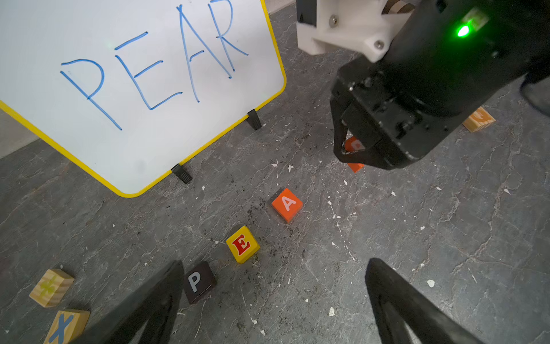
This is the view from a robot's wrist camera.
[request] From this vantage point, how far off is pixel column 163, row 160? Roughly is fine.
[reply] 27 centimeters
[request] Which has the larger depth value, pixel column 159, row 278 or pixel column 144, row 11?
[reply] Pixel column 144, row 11
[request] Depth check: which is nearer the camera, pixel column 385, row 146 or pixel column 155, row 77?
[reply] Pixel column 385, row 146
